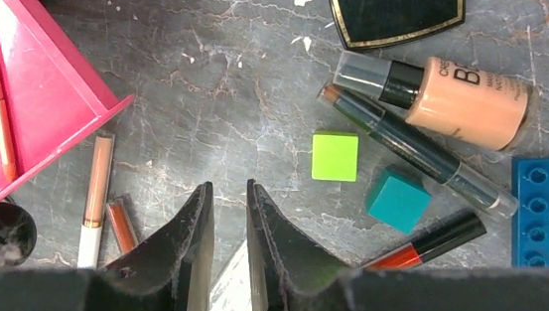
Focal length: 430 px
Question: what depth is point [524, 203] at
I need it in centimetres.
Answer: about 24.4 cm

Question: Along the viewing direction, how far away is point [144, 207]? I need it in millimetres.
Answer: about 288 mm

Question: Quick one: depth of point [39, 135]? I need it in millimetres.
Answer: about 179 mm

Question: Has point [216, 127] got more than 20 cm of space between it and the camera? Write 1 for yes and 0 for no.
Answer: 1

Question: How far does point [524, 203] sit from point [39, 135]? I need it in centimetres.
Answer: about 24.8 cm

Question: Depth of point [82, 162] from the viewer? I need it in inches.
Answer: about 11.4 in

